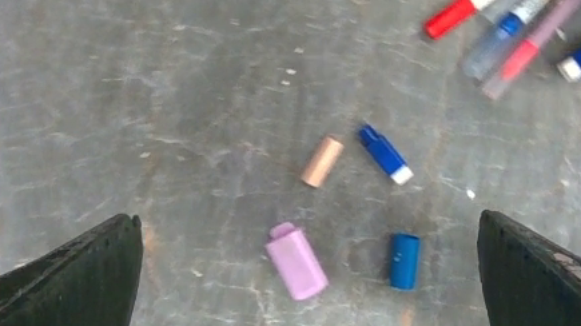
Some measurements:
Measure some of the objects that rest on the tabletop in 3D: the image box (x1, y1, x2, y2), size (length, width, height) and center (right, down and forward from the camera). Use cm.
1. pink marker cap: [266, 222, 329, 301]; [4.3, 2.3, 1.7]; [0.4, 5.8, 34.7] cm

